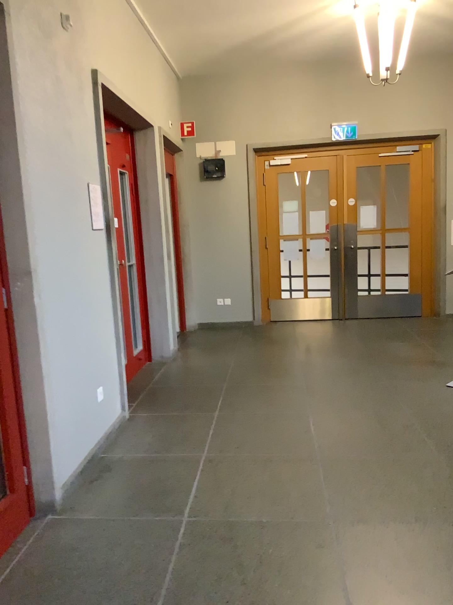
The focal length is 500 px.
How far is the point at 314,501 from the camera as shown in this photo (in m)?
2.52

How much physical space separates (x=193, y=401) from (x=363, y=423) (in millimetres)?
1319

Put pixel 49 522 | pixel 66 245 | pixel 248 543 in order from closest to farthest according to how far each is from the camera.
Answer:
1. pixel 248 543
2. pixel 49 522
3. pixel 66 245

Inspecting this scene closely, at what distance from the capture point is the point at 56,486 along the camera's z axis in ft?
8.43

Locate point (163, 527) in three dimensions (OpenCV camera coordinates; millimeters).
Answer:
(-293, 1079, 2346)

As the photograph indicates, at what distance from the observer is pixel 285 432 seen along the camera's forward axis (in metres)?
3.35

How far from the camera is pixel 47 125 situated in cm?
263

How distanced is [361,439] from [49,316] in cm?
203

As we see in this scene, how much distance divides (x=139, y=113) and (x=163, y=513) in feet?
11.4

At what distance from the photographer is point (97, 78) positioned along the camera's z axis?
349cm

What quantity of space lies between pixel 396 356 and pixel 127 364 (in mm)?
2589

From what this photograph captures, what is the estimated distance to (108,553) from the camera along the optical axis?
2.17m

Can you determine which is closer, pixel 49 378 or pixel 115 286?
pixel 49 378

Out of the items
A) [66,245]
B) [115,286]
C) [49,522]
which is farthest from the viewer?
[115,286]

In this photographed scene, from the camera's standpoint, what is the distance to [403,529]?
7.40 feet

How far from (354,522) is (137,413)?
1943mm

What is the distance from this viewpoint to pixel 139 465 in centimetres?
297

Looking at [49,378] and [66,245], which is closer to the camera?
[49,378]

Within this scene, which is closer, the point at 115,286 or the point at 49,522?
the point at 49,522

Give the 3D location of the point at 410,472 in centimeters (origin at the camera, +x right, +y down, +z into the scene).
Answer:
(102, 97, 276)

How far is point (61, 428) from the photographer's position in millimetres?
2652

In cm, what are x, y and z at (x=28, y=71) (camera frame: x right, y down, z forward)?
(-96, -109, 244)

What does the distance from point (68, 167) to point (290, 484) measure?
2.16 meters
